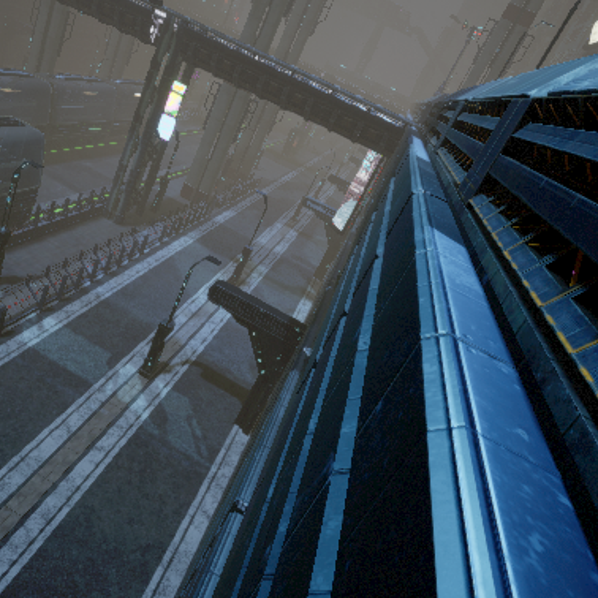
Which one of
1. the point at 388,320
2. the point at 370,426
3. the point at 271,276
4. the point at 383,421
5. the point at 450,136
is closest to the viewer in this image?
the point at 383,421

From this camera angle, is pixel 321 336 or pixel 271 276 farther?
pixel 271 276

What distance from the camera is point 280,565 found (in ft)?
9.77

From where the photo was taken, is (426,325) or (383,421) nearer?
(383,421)

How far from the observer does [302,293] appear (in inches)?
1287

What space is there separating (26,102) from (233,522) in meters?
32.8

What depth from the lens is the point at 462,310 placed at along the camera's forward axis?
289cm

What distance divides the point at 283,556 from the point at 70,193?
34.1m

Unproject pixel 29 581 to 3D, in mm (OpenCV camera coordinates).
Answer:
(-6346, 6560, 11785)

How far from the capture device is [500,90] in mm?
8170

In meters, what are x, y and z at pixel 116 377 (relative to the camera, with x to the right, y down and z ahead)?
(-6.89, 2.88, 18.57)

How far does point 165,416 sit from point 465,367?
17283mm

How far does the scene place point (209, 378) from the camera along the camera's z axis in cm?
2110

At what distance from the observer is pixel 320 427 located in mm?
4081

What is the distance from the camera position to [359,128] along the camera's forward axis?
24.1m

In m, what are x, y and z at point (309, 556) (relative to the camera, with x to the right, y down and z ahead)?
(0.03, 1.19, 2.50)

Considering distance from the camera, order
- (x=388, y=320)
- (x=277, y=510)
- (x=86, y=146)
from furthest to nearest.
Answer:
1. (x=86, y=146)
2. (x=277, y=510)
3. (x=388, y=320)

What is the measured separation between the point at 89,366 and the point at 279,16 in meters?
25.9

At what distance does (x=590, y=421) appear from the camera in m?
1.86

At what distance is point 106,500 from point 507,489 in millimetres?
15092

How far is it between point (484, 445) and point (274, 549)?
7.28ft

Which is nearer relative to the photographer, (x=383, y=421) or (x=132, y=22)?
(x=383, y=421)

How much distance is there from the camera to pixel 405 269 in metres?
3.97
